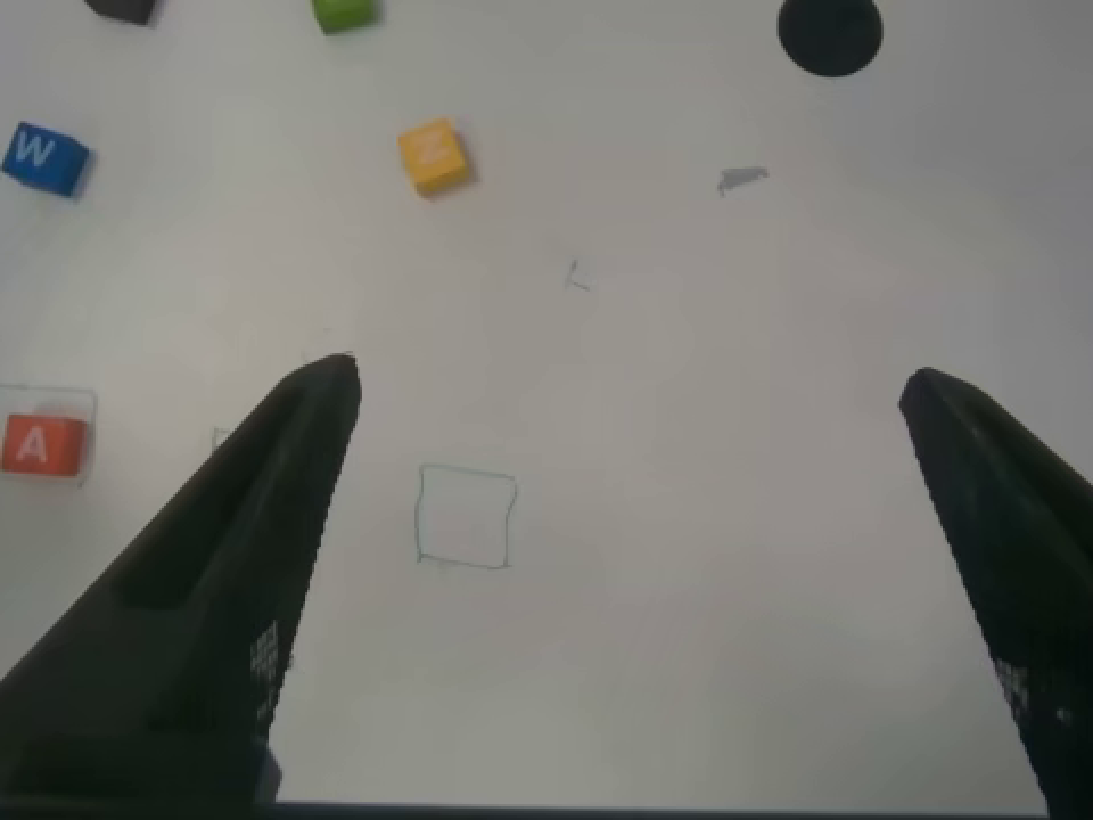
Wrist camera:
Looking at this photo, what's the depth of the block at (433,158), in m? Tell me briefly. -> Relative to the camera, the block at (433,158) sits at a depth of 0.386 meters.
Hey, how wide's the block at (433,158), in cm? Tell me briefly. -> In reality, the block at (433,158) is 3.1 centimeters wide.
